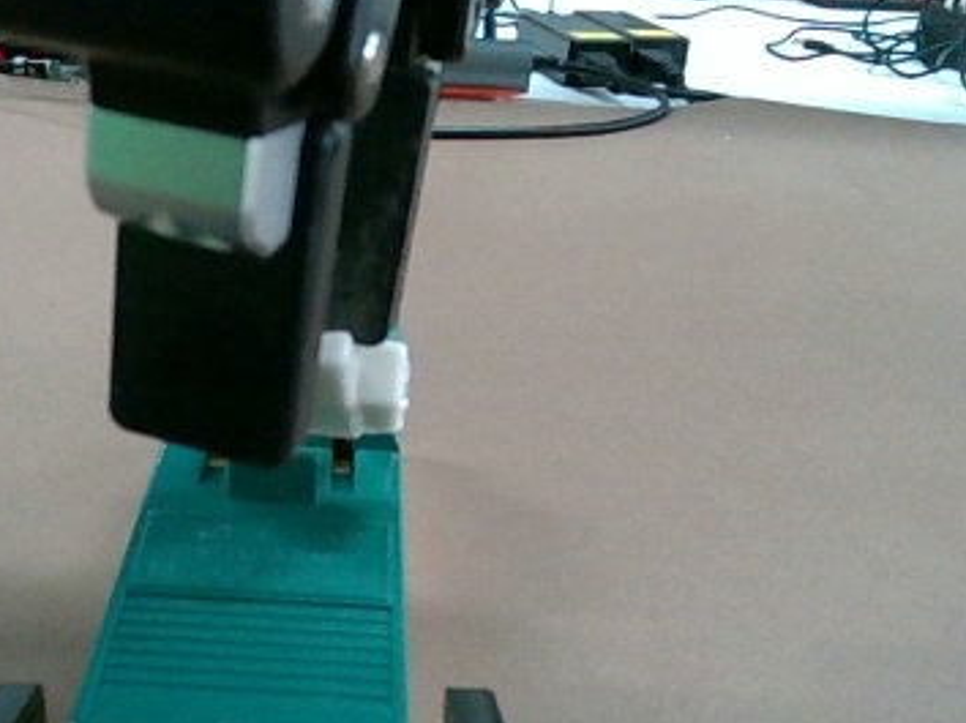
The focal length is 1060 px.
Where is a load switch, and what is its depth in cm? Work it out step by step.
Position in the image: (246, 653)
Endpoints: (83, 679), (408, 671)
Size in the image = √((408 - 83)² + (679 - 671)²) = 325 px
Actual size ≈ 4.3 cm
Depth = focal length · actual size / size in the image = 1060 · 4.3 / 325 = 14.0 cm
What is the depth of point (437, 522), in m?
0.224
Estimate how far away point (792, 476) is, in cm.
24.5
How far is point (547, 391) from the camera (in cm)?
28.0
